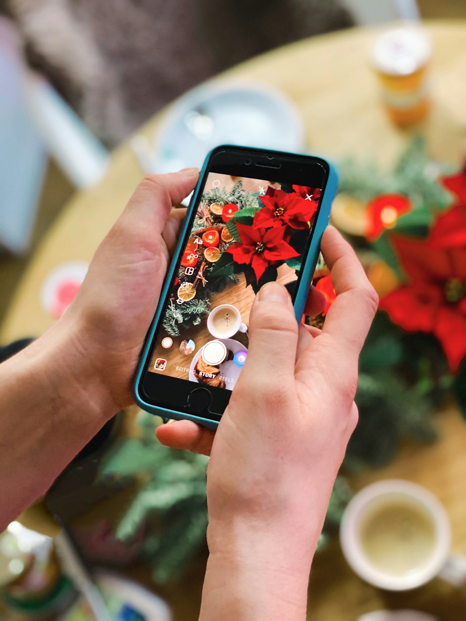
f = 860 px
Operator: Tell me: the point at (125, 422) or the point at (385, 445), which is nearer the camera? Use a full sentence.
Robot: Comparing how far the point at (125, 422) and the point at (385, 445) are from the camera, the nearer is the point at (125, 422).
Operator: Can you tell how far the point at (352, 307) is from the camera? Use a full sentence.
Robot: The point at (352, 307) appears at a camera distance of 434 millimetres.
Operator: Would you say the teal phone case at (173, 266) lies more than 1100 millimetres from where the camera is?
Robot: no
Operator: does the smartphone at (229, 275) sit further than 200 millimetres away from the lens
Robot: yes
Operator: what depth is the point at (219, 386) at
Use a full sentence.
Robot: Looking through the camera, the point at (219, 386) is about 451 millimetres away.
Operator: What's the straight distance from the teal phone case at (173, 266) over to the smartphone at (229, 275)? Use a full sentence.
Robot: Measured point to point, the teal phone case at (173, 266) and the smartphone at (229, 275) are 34 millimetres apart.
